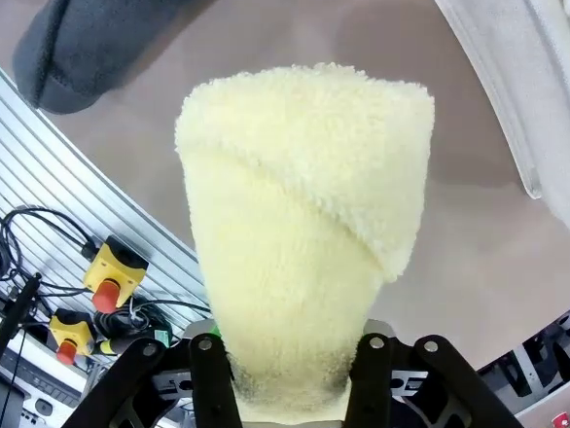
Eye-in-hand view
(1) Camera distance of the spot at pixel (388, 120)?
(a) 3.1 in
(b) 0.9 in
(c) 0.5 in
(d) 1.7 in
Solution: (a)
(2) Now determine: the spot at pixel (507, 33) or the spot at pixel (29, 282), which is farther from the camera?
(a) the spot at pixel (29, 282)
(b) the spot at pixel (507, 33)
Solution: (a)
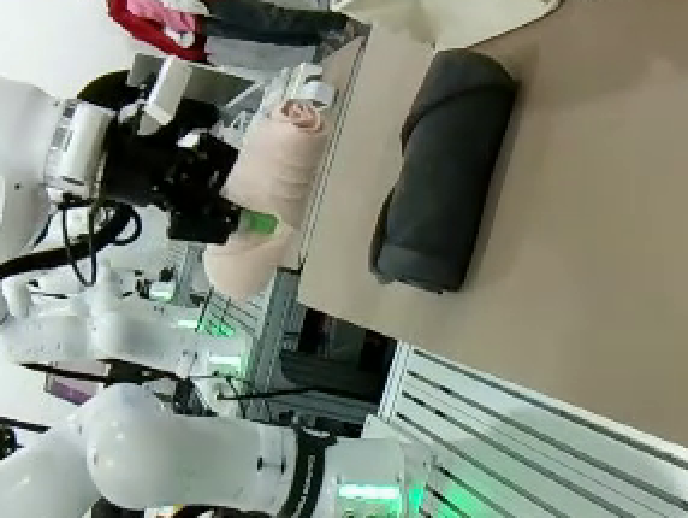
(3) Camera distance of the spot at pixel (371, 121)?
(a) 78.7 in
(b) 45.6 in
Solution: (b)
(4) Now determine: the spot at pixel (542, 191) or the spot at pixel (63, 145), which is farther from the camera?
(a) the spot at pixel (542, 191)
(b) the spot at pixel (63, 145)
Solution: (b)
